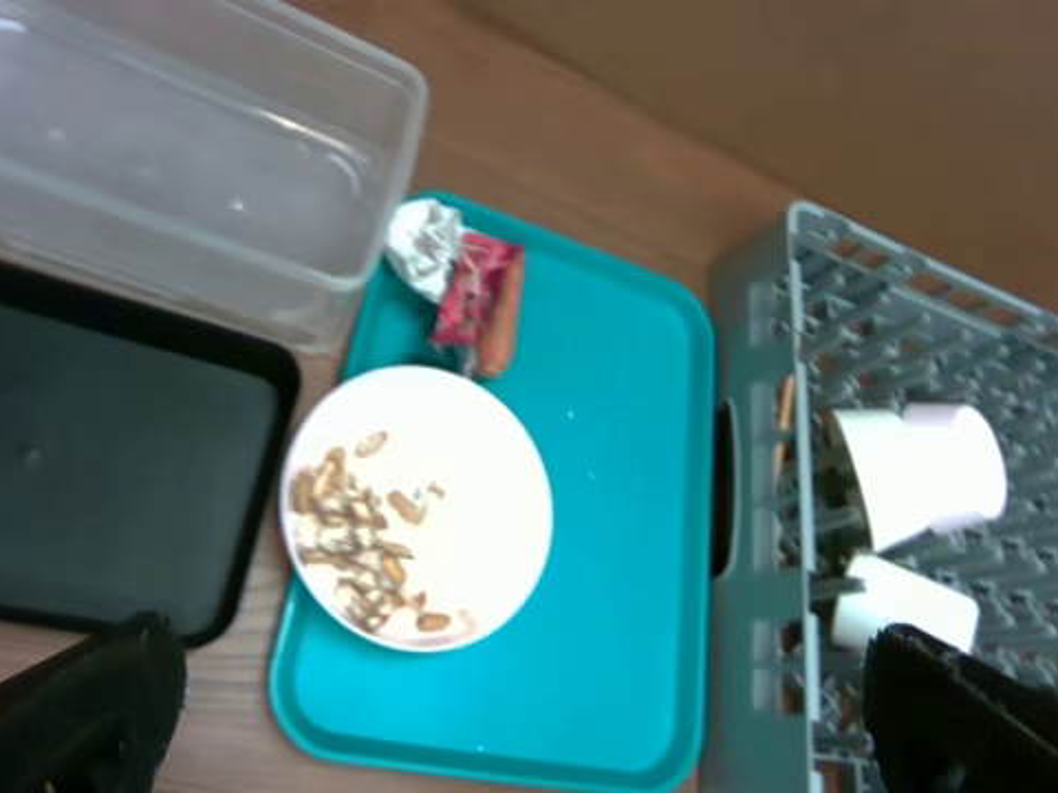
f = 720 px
Could you estimate the x, y, z coordinates of the white cup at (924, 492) relative to the camera? I'd like them in m, and the axes are x right, y forward, z up.
[0.296, 0.530, -0.069]
